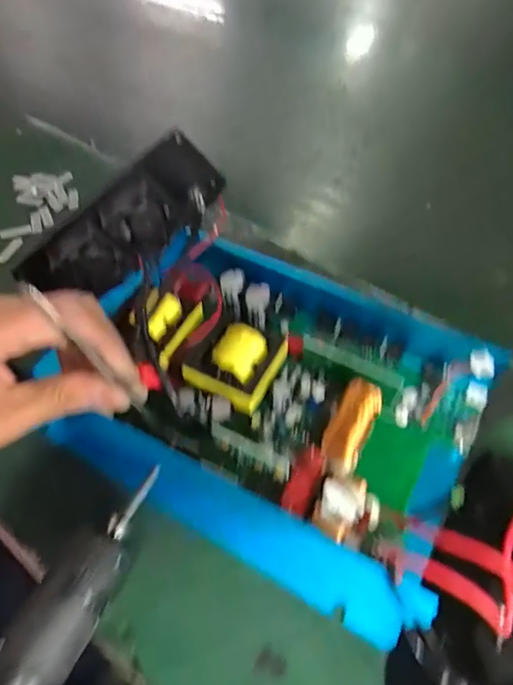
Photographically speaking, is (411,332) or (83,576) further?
(411,332)

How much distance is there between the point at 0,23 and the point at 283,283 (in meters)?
0.84

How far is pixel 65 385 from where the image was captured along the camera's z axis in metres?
0.22

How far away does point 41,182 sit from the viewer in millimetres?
430

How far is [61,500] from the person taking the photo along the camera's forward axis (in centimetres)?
28.1

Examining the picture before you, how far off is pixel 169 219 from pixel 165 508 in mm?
175

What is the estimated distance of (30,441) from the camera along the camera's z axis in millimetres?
282

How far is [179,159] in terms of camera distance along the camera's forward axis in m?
0.27

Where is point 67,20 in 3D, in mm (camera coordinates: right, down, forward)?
(-417, -710, 1007)

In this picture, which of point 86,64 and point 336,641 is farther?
point 86,64

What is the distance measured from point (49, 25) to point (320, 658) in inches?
49.61

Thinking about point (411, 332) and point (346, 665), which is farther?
point (411, 332)

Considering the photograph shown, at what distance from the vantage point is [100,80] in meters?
1.19

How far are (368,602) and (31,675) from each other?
0.518 feet

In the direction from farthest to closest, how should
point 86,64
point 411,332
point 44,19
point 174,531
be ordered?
point 86,64
point 44,19
point 411,332
point 174,531

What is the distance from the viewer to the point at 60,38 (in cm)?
105.4

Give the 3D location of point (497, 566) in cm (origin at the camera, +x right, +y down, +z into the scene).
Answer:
(9.7, 9.0, 18.3)

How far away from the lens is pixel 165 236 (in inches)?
11.65

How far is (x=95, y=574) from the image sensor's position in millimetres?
213

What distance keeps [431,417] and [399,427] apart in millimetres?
20

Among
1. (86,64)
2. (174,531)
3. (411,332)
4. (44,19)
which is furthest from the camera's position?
(86,64)

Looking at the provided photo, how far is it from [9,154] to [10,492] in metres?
0.49

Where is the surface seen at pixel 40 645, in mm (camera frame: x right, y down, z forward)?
(-96, 134, 202)
